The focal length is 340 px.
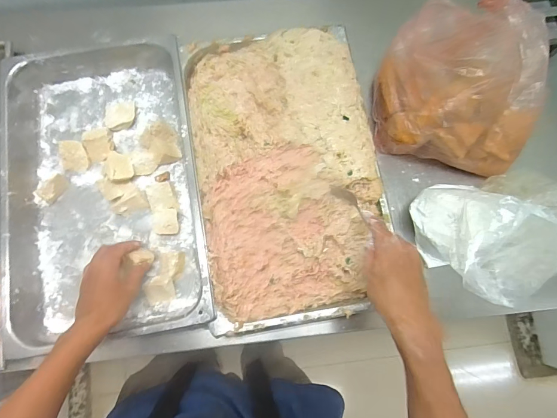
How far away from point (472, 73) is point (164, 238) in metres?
0.588

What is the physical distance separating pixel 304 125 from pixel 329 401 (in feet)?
1.420

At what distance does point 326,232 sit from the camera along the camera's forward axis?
0.572m

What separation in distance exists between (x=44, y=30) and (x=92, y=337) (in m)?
0.743

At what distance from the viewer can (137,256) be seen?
0.563 m

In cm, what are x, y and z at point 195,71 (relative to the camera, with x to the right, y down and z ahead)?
(-15.2, -25.2, 62.0)

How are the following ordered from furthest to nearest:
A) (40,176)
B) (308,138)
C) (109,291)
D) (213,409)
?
(40,176)
(308,138)
(109,291)
(213,409)

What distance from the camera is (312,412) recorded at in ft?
1.515

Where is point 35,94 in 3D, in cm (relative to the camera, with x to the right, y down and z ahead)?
(-47.2, -22.3, 65.8)

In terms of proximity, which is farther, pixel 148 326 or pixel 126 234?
pixel 126 234

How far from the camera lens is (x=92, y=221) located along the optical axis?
0.622 metres

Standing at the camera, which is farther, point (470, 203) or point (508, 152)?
point (508, 152)

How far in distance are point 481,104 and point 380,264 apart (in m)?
0.344

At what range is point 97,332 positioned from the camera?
1.444 ft

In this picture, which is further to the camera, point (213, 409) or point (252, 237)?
point (252, 237)

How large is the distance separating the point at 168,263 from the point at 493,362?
170.5 cm

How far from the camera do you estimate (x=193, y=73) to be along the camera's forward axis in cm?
62.0

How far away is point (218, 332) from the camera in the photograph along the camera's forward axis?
1.727ft

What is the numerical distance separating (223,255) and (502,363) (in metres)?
1.630

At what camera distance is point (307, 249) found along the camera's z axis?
56.1cm

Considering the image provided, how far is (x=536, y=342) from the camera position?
1440mm

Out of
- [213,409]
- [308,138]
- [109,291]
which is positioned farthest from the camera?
[308,138]

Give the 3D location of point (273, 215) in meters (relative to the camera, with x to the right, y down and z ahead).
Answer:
(-0.009, 0.012, 0.596)
